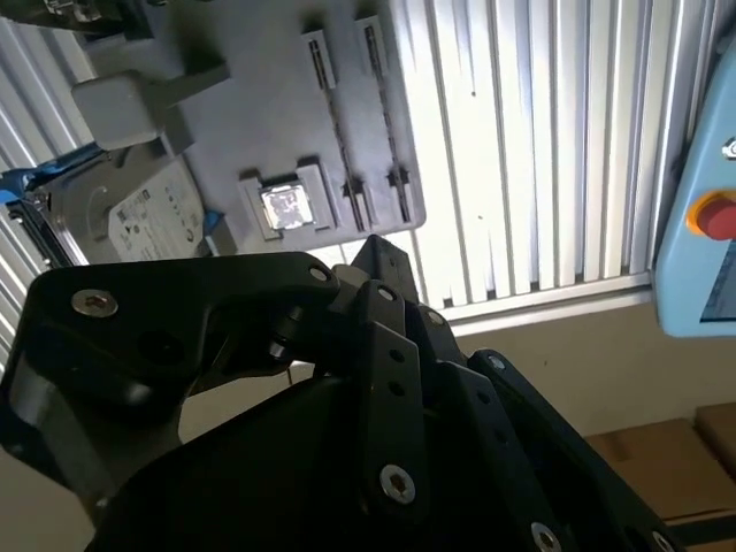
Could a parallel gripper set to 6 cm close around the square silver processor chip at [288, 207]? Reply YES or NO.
YES

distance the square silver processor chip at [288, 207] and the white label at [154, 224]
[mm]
99 mm

